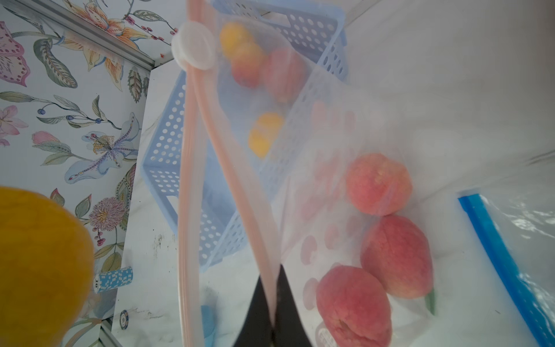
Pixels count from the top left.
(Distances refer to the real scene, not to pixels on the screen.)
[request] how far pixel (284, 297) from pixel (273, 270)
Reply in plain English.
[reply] Best guess: 0.013 m.
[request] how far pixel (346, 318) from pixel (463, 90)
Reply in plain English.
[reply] Best guess: 0.237 m.
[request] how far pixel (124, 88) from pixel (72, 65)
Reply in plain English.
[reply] Best guess: 0.116 m.
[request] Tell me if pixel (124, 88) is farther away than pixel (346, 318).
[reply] yes
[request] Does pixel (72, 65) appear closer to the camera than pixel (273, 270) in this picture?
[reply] no
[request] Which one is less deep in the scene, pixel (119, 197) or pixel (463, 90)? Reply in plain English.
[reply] Pixel (463, 90), by the look of it.
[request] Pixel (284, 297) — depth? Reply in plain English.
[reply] It's 0.072 m away.
